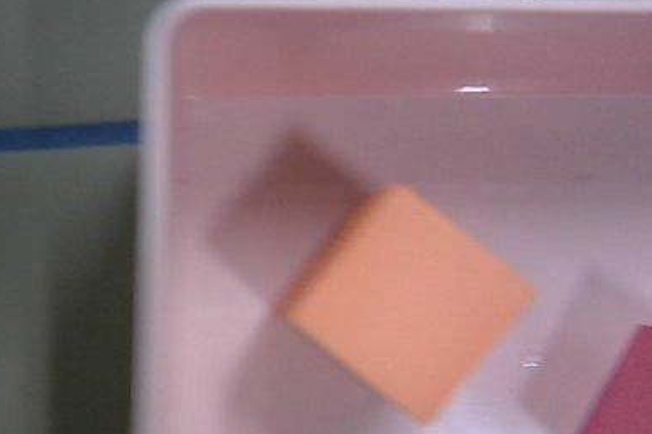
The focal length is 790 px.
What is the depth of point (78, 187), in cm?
32.9
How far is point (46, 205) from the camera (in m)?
0.328
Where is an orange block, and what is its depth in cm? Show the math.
Location: (403, 299)
Endpoints: (351, 368), (462, 231)
Size in the image = √((462 - 351)² + (368 - 231)²) = 176 px
True size ≈ 6.2 cm
Distance from the camera = focal length × true size / size in the image = 790 × 6.2 / 176 = 27.8 cm
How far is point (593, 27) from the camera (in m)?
0.252
